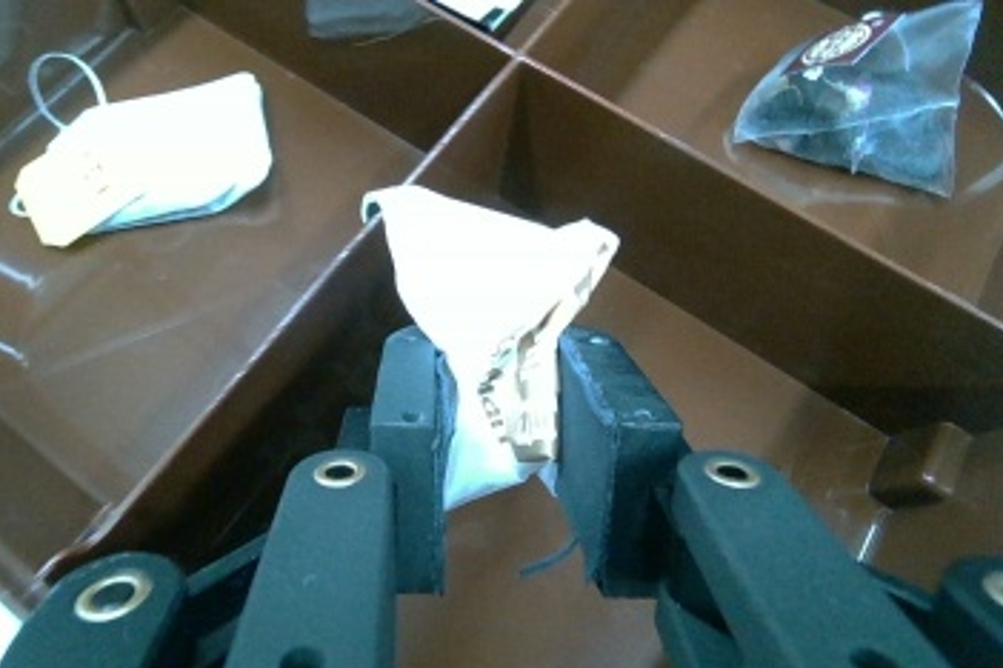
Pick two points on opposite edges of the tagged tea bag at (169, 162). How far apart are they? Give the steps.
Physical span ~ 6.0 cm
Opposite edges: (48, 149), (267, 173)
Span in pixels = sqrt((267 - 48)**2 + (173 - 149)**2) = 220 px
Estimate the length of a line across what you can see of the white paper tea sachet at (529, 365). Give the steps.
Physical span ~ 3.9 cm
Opposite edges: (486, 211), (556, 458)
Span in pixels = sqrt((556 - 486)**2 + (458 - 211)**2) = 257 px
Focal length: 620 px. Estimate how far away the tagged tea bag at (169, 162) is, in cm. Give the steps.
Distance = focal length * physical span / span in pixels = 620 * 6.0 / 220 = 16.9 cm
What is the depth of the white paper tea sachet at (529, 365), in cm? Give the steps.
Distance = focal length * physical span / span in pixels = 620 * 3.9 / 257 = 9.4 cm
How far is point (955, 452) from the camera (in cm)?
13.0
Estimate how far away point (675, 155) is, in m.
0.121
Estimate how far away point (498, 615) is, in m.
0.134
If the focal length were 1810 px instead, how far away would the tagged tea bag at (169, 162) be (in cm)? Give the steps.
Distance = focal length * physical span / span in pixels = 1810 * 6.0 / 220 = 49.4 cm
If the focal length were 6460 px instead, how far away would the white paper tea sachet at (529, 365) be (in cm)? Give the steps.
Distance = focal length * physical span / span in pixels = 6460 * 3.9 / 257 = 98.0 cm
